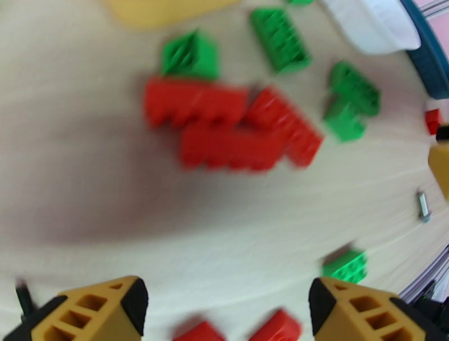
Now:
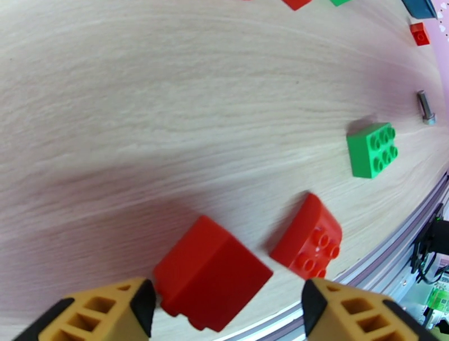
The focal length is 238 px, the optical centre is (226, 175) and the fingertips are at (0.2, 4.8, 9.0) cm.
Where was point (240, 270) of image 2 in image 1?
out of view
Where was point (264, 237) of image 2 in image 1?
[239, 337]
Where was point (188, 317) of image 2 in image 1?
out of view
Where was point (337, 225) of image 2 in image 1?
[298, 328]
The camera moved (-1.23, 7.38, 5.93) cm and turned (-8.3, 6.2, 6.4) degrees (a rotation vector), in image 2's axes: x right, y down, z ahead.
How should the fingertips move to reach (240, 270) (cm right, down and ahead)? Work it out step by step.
Same point in image 1: out of view, so can't triangulate
Estimated depth ≈ 8.9 cm
Right of the camera ≈ 0.6 cm
Down from the camera ≈ 3.8 cm
Offset = (right, down, depth) - fingertips = (0.6, 3.8, 8.9) - (0.2, 4.8, 9.0) = (0.4, -1.0, -0.1) cm
Between the fingers? yes
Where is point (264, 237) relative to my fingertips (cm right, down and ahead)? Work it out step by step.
Same point in image 1: (239, 337)
Lens distortion: too large to triangulate
Estimated depth ≈ 13.1 cm
Right of the camera = (x - centre x) × depth / focal length = (264 - 226) × 13.1 / 238 = 2.1 cm
Down from the camera = (y - centre y) × depth / focal length = (237 - 175) × 13.1 / 238 = 3.4 cm
Offset = (right, down, depth) - fingertips = (2.1, 3.4, 13.1) - (0.2, 4.8, 9.0) = (1.9, -1.4, 4.1) cm
Between the fingers? no
